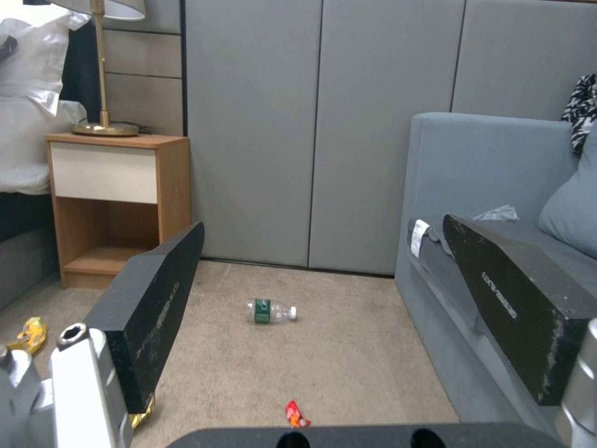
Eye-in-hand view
[INFO] distance from camera to the bottle @ (270, 310) (m): 0.967
[INFO] depth of the surface at (334, 373) (m): 0.818
[INFO] the surface at (335, 37) → the surface at (336, 49) length (m): 0.031
[INFO] the surface at (217, 104) camera depth (m): 1.143
